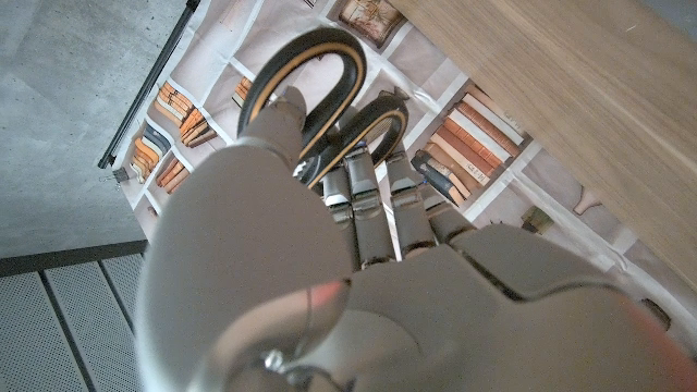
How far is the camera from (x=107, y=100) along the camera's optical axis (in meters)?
0.82

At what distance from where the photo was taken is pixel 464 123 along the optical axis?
453 millimetres

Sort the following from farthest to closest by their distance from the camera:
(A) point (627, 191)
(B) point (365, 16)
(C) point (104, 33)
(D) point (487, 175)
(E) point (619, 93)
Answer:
(C) point (104, 33) > (B) point (365, 16) > (D) point (487, 175) > (A) point (627, 191) > (E) point (619, 93)

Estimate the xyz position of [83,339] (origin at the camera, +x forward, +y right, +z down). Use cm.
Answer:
(101.6, -108.9, 52.6)

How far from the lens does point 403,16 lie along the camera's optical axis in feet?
1.64

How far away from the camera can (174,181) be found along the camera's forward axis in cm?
70.8

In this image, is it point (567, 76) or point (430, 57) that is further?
point (430, 57)

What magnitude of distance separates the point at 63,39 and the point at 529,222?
1.19 meters

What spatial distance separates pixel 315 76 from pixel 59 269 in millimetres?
1448

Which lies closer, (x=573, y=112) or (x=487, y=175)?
(x=573, y=112)

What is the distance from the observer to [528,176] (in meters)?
0.42

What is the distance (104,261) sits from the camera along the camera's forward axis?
49.48 inches

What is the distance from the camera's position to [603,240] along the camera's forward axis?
0.39 m

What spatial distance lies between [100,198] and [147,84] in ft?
2.11

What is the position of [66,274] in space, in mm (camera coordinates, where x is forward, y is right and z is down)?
(1111, -1265, 305)

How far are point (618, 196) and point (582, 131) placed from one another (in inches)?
4.57

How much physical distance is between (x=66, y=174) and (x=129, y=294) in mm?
627

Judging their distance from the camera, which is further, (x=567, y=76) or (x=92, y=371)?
(x=92, y=371)

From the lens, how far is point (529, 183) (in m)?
0.42

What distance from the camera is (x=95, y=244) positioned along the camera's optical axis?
1255mm

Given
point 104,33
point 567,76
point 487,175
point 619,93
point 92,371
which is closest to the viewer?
point 619,93

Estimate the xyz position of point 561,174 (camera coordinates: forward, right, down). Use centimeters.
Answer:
(41.0, 36.9, -4.3)

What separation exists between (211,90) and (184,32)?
21.0cm
